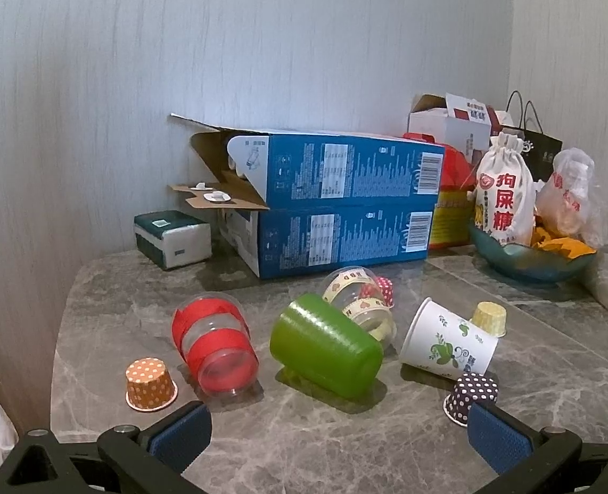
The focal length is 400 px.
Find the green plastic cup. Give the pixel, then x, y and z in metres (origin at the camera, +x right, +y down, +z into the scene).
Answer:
(326, 344), at (0.017, 0.078, 0.312)

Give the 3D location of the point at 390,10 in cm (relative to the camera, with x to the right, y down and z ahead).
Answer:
(17.9, -54.9, 77.8)

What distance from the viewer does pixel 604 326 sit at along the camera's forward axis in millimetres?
450

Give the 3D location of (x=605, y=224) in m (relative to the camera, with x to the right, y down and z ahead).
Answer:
(0.499, -0.061, 0.530)

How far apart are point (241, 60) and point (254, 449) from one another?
65.7cm

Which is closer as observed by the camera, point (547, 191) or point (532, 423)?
point (532, 423)

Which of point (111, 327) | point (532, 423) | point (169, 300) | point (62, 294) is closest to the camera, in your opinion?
point (532, 423)

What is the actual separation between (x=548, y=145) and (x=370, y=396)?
909mm

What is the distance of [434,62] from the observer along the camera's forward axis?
0.872 metres

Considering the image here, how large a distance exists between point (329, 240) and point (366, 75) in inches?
17.41

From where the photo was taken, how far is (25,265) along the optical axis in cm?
59.5

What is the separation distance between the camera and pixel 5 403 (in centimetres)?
61.8

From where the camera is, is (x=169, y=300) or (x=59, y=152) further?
(x=59, y=152)

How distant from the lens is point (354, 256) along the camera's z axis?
609mm

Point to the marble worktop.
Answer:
[318,447]

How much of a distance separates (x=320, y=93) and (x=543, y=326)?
1.966ft

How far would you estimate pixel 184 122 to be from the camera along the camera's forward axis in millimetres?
674

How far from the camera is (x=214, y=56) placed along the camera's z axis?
65.8 centimetres

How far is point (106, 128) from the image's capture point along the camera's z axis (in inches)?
24.03
